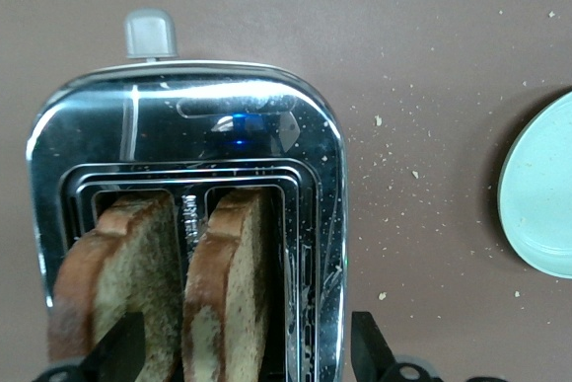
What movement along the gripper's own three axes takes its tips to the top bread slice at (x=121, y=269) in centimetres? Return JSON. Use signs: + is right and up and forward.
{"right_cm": -5.3, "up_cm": 2.4, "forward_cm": -0.1}
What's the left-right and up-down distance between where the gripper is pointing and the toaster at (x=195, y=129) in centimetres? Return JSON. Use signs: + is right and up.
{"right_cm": -2.3, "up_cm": 8.3}
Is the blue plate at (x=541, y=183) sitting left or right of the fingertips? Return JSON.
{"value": "right"}
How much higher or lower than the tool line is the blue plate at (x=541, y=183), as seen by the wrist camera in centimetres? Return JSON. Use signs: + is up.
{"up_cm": 3.8}
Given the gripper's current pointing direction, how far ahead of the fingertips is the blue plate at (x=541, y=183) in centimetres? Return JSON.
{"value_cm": 21.7}
